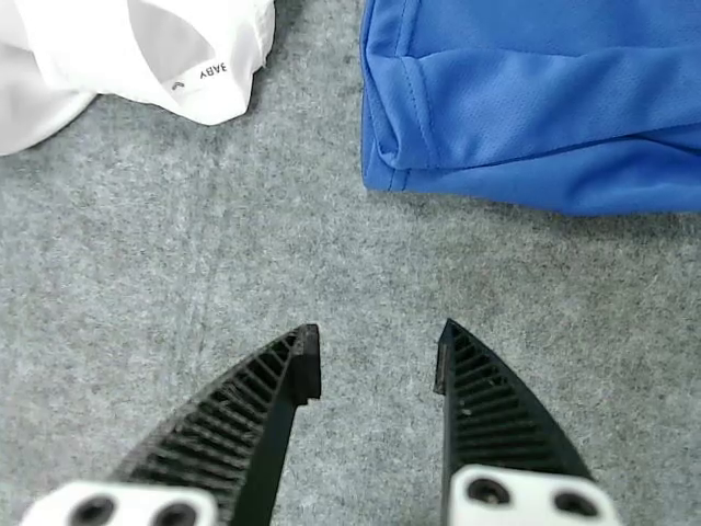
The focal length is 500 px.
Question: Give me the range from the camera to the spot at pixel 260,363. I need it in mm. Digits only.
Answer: 115

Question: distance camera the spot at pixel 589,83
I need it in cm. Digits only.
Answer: 19.1

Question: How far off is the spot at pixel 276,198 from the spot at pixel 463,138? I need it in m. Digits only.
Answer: 0.082

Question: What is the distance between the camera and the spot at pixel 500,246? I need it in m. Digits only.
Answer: 0.214

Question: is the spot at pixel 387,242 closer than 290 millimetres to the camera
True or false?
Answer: true

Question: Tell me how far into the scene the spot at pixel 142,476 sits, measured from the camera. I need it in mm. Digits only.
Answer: 80

